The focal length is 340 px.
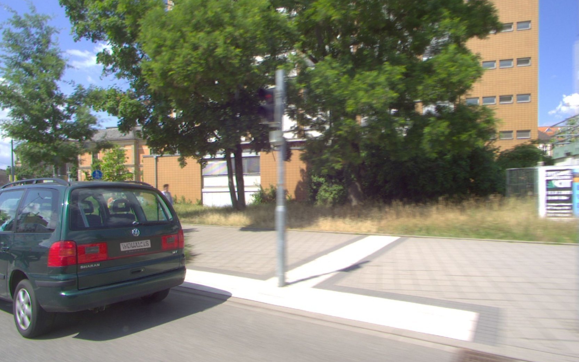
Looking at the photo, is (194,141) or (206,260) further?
(194,141)

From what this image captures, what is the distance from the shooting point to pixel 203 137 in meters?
17.0

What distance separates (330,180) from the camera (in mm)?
24738

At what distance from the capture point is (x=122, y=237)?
12.0 feet

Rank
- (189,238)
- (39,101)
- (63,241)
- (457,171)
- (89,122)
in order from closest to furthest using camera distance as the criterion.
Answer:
1. (63,241)
2. (189,238)
3. (39,101)
4. (89,122)
5. (457,171)

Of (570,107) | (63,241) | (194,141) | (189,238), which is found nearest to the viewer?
(63,241)

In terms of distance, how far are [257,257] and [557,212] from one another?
9.48 meters

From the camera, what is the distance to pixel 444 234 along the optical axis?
32.7ft

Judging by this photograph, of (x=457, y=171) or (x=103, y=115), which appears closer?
(x=103, y=115)

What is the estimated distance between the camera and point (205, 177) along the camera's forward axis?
3140 centimetres

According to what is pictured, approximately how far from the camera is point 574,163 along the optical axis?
38.2 feet

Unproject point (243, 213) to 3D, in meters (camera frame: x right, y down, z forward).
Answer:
(-2.34, 1.59, 17.37)

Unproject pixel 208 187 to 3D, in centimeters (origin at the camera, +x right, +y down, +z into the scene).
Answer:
(-735, 62, 3130)

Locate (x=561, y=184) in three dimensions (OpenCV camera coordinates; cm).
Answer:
(844, 10, 1035)

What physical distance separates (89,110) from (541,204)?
45.1ft

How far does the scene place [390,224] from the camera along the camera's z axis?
1168cm

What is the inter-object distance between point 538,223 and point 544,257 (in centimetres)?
276

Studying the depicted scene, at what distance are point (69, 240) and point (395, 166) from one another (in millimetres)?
17922

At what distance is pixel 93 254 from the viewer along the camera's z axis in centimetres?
342

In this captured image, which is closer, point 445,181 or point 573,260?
point 573,260

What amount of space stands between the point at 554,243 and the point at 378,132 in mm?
5833

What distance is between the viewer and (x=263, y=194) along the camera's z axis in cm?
2778

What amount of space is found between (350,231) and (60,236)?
926 centimetres
